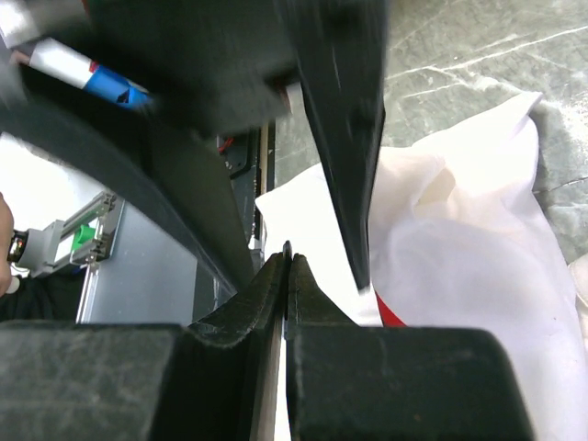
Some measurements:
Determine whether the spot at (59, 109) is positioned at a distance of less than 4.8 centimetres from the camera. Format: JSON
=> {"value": false}
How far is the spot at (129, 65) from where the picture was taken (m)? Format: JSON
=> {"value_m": 0.093}
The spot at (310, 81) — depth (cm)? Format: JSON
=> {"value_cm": 8.4}
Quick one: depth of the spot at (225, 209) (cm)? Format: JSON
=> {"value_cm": 15.2}
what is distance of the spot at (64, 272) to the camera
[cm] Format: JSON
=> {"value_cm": 93.2}
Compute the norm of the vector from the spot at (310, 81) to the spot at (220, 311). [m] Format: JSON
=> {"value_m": 0.059}
